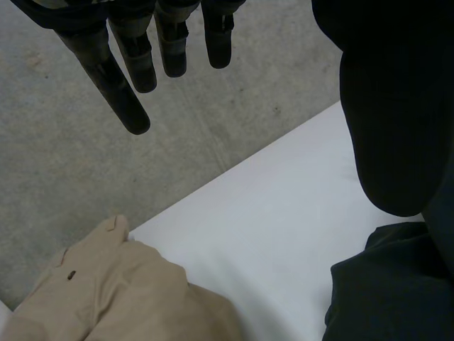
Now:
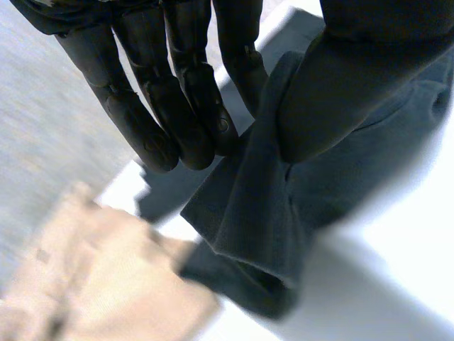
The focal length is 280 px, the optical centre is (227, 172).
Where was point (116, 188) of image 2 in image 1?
[147, 226]
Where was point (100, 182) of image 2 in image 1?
[132, 216]
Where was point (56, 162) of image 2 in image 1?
[102, 188]
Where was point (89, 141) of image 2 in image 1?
[136, 177]
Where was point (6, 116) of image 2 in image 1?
[77, 139]
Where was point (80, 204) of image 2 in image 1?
[118, 233]
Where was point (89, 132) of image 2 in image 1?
[138, 169]
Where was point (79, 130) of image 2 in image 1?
[131, 165]
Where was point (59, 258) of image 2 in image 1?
[92, 281]
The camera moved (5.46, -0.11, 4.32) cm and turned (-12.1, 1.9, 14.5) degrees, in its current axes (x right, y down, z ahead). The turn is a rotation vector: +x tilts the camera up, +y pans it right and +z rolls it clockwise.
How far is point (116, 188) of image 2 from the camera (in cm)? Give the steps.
Match in image 1: (147, 226)
Lens distortion: small
Without the rotation = (147, 226) rotated by (12.1, -1.9, -14.5) degrees = (148, 186)
Parallax in x = 148 − 116 = 32 px
Pixels from centre = 148 − 227 = -79 px
Depth = (focal length × move right − pixels from centre × move ahead) / parallax = (280 × 5.46 − (-79) × 4.32) / 32 = (1528.8 − (-341.28)) / 32 = 1870.08 / 32 = 58.4 cm
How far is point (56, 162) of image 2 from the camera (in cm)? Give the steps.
Match in image 1: (102, 188)
Lens distortion: small
Without the rotation = (102, 188) rotated by (12.1, -1.9, -14.5) degrees = (92, 162)
Parallax in x = 92 − 56 = 36 px
Pixels from centre = 92 − 227 = -135 px
Depth = (focal length × move right − pixels from centre × move ahead) / parallax = (280 × 5.46 − (-135) × 4.32) / 36 = (1528.8 − (-583.2)) / 36 = 2112 / 36 = 58.7 cm
